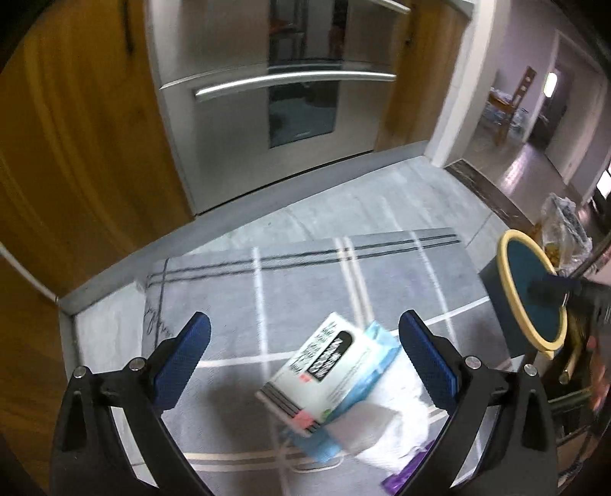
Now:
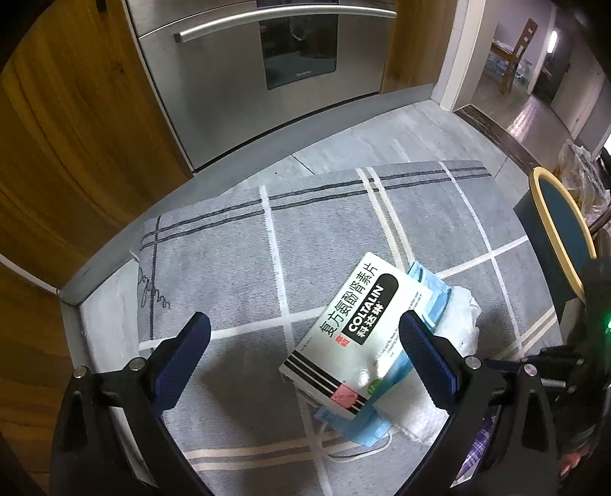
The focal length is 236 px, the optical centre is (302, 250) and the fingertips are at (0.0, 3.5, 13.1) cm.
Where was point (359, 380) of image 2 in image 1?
[315, 408]
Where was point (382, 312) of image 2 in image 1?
[339, 359]
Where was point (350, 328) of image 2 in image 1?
[311, 370]
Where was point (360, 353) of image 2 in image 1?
[317, 389]
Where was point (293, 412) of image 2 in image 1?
[263, 428]
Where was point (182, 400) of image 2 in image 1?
[177, 407]
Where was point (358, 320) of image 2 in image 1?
[318, 364]
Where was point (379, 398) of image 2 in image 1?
[331, 423]
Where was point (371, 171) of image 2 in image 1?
[347, 241]
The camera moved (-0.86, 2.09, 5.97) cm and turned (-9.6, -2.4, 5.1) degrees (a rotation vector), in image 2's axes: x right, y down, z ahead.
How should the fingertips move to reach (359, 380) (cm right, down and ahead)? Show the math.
In image 1: (315, 408)
Lens distortion: too large to triangulate
Depth ≈ 15.1 cm
Right of the camera ≈ 4.2 cm
Down from the camera ≈ 9.6 cm
Offset = (right, down, depth) − fingertips = (4.2, 9.6, 15.1) − (0.0, 3.5, 13.1) = (4.2, 6.1, 2.0) cm
Between the fingers? no
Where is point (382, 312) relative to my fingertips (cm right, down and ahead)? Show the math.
In image 1: (339, 359)
Lens distortion: small
Without the rotation = (339, 359) rotated by (9.6, 2.4, -5.1) degrees = (354, 311)
Parallax in x = 354 − 382 = -28 px
Pixels from centre = 354 − 302 = 52 px
Depth = (focal length × move right − pixels from centre × move ahead) / parallax = (236 × (-0.86) − 52 × 5.97) / (-28) = (-202.96 − 310.44) / (-28) = -513.4 / (-28) = 18.3 cm
Right of the camera ≈ 6.7 cm
Down from the camera ≈ 5.2 cm
Offset = (right, down, depth) − fingertips = (6.7, 5.2, 18.3) − (0.0, 3.5, 13.1) = (6.7, 1.7, 5.2) cm
Between the fingers? no
